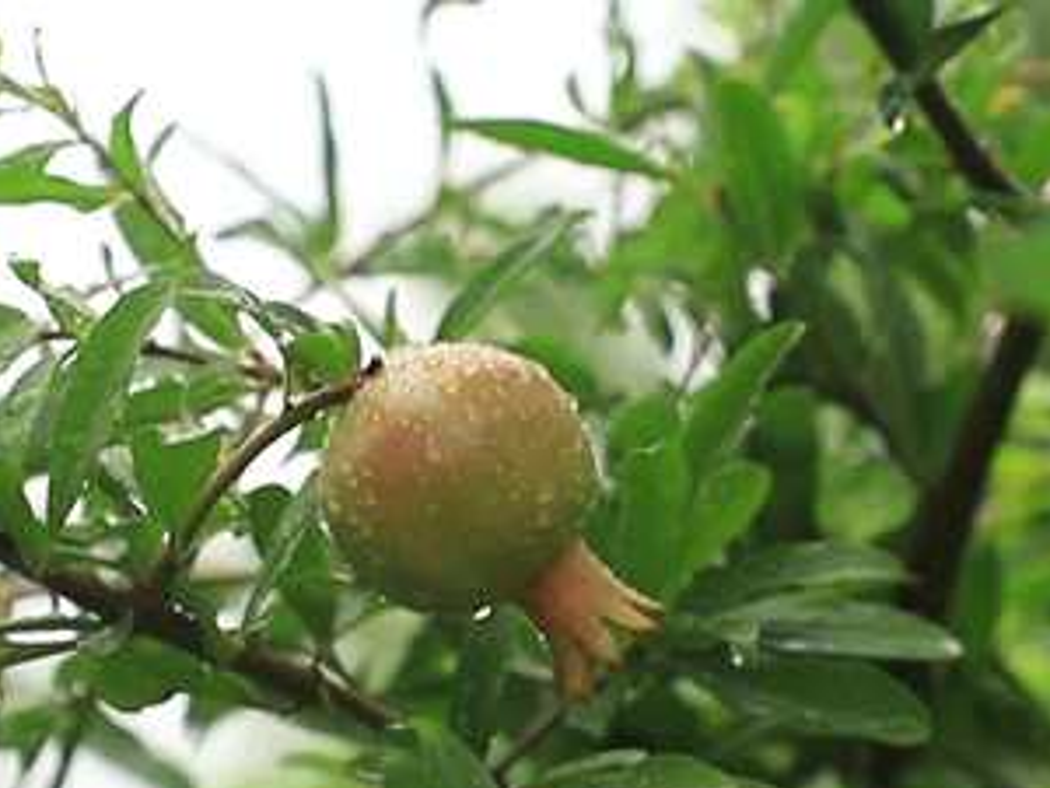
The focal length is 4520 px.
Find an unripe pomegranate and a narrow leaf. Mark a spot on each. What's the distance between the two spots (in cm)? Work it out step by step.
Unripe pomegranate: pixel (477, 499), depth ≈ 78.5 cm
Narrow leaf: pixel (99, 394), depth ≈ 79.7 cm
Difference across the image ≈ 7.0 cm
Depth difference = 79.7 - 78.5 = 1.2 cm
Distance = √(difference across the image² + depth difference²) = √(7.0² + 1.2²) = 7.1 cm
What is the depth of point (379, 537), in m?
0.782
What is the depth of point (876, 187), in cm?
107.4
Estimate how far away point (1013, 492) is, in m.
1.269
